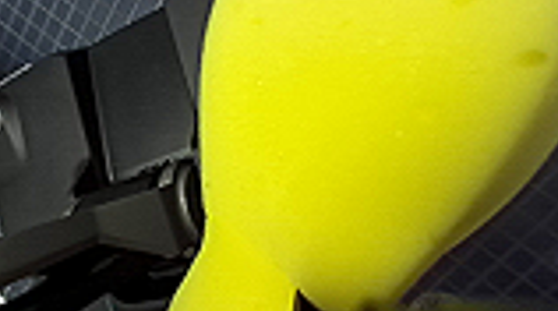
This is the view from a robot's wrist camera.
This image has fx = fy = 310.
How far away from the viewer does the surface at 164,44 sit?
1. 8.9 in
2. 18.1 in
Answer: 2
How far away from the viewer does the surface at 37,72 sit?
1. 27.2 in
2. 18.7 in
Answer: 2
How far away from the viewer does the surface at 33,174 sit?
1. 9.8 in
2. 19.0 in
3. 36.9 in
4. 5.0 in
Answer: 2
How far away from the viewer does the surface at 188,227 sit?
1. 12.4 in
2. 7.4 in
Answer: 1
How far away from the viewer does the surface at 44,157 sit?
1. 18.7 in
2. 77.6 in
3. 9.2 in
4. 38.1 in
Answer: 1
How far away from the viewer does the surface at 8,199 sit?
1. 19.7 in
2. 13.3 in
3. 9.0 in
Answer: 1
